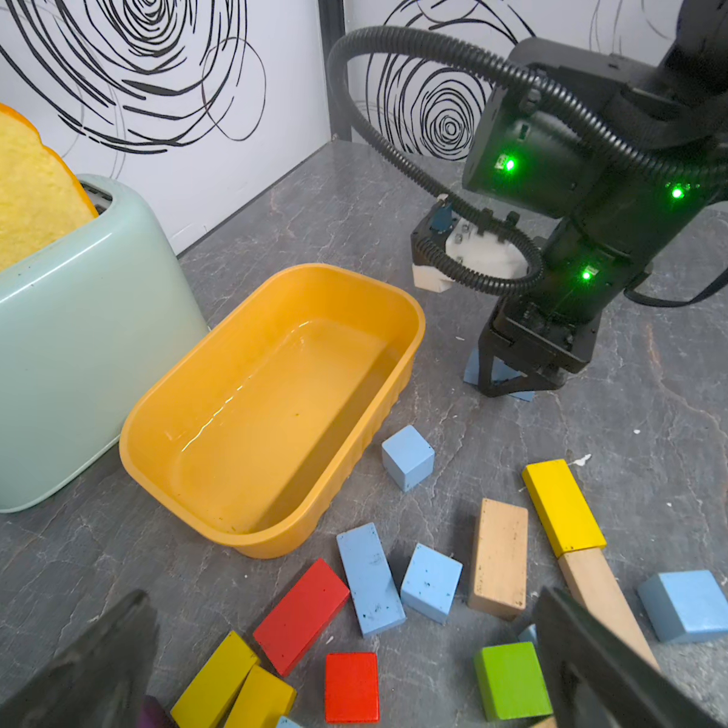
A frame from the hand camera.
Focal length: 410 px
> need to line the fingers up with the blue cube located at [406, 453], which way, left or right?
Right, no doubt.
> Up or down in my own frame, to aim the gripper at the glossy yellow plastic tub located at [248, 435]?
Go down.
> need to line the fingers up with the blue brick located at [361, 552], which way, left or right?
Right, no doubt.
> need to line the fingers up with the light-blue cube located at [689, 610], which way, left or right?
Right, no doubt.
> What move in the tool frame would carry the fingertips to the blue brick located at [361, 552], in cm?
You'd move 1.2 centimetres right, 14.5 centimetres down and 13.3 centimetres forward.
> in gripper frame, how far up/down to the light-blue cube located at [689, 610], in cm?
Move the gripper 13.1 centimetres down.
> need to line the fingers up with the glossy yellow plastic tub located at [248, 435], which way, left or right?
Left, no doubt.
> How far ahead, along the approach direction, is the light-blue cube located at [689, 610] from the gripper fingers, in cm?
8.4 centimetres in the pointing direction.
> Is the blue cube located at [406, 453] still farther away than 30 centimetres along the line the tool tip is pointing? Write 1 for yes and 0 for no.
0
